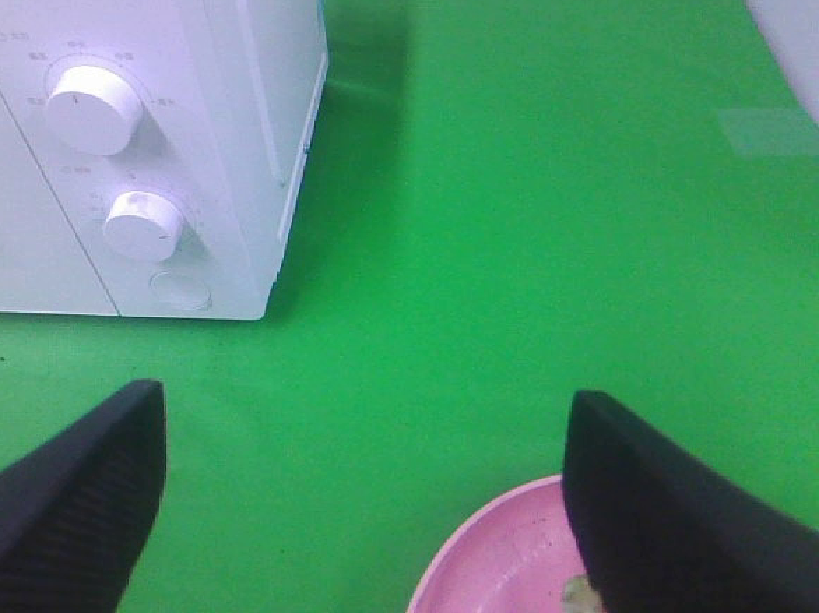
### The burger at (576, 594) sideways from the fingers: how far in centimetres? Number only. Use signs: + is right.
9.5

### Determine the axial distance between the fingertips and the burger at (576, 594). In centimetres, please. Number only.
14.0

### How far is the round button at (182, 288) from the end effector fingertips in centimetres? Number only.
30.0

